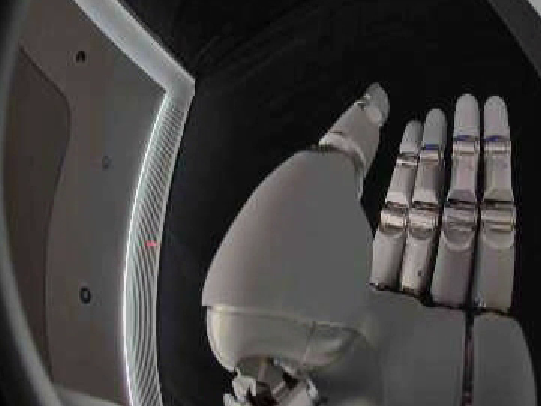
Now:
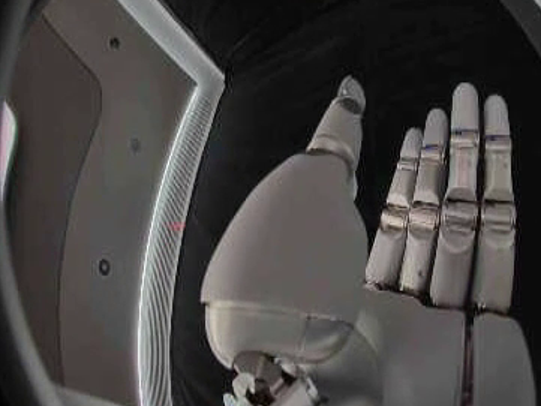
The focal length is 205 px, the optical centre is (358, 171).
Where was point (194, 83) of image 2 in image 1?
[163, 90]
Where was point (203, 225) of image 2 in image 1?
[180, 239]
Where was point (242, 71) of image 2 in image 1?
[211, 74]
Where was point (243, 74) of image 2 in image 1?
[213, 77]
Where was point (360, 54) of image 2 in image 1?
[332, 50]
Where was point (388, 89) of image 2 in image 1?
[362, 85]
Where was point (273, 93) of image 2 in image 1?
[244, 96]
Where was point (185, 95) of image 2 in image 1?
[154, 104]
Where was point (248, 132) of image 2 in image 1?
[219, 139]
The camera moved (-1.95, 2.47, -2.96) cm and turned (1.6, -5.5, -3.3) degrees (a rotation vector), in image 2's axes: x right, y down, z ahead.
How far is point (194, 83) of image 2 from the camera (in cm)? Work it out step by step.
Same point in image 1: (163, 90)
Lens distortion: too large to triangulate
Depth by eye ≈ 114.7 cm
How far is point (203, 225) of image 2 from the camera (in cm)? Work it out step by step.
Same point in image 1: (180, 239)
Lens distortion: too large to triangulate
Depth by eye ≈ 100.8 cm
